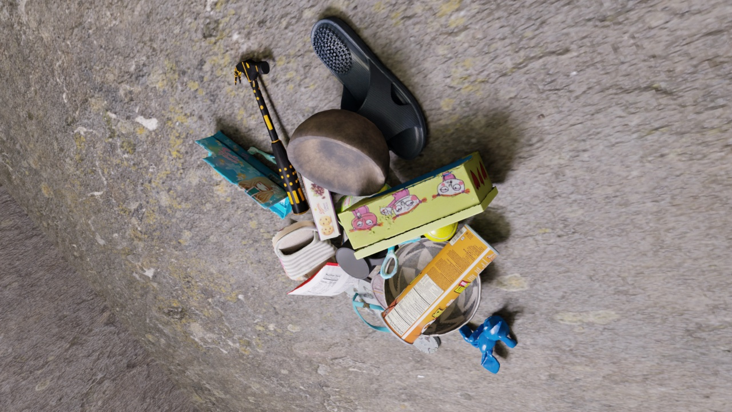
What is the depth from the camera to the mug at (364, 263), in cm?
103.3
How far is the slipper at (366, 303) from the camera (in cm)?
117.1
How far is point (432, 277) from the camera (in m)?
0.850
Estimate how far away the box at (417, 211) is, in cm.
81.2
